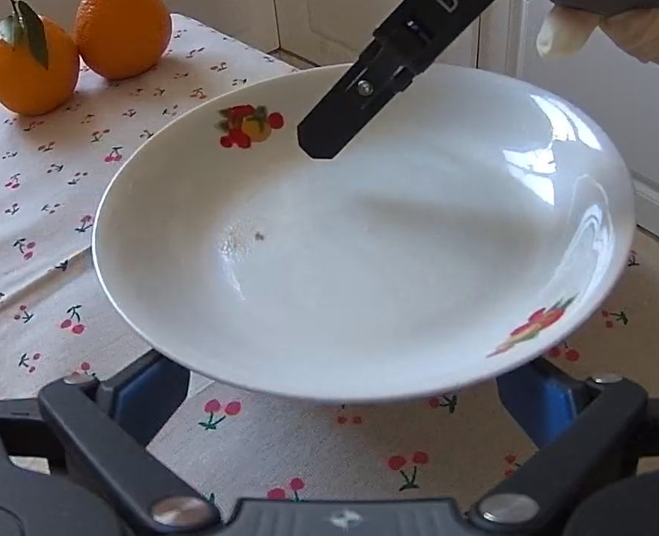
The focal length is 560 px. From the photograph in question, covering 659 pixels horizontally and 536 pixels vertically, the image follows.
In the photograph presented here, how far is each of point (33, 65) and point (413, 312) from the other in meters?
0.352

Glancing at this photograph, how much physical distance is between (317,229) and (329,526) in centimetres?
13.7

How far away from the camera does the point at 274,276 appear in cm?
17.5

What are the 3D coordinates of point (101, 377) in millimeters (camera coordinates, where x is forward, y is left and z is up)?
(226, 99, -49)

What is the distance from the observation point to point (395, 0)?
3.322 feet

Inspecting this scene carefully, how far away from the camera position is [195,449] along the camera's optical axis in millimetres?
201

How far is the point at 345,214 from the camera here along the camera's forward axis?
0.194 m

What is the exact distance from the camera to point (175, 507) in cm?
6.4

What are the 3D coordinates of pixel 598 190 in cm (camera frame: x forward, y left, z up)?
(15.7, -8.3, 2.2)

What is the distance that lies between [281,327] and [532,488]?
10.3cm

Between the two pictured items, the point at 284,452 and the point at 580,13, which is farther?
the point at 284,452

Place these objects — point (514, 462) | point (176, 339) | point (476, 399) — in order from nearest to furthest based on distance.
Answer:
point (176, 339)
point (514, 462)
point (476, 399)

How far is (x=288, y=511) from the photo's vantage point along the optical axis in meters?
0.060

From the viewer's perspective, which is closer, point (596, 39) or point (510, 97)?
point (510, 97)

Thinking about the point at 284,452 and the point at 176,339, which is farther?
the point at 284,452

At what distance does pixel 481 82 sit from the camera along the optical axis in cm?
20.7

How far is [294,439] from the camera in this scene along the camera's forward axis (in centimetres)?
20.2

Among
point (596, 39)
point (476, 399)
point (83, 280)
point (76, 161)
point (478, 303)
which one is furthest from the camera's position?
point (596, 39)

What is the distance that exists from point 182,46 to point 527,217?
38.5 centimetres

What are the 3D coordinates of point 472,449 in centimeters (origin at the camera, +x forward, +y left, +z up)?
(19.2, -5.1, -6.7)

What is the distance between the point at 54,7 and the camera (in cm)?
97.2

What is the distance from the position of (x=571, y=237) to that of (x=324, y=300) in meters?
0.078

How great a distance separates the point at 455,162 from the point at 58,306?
19.9 centimetres
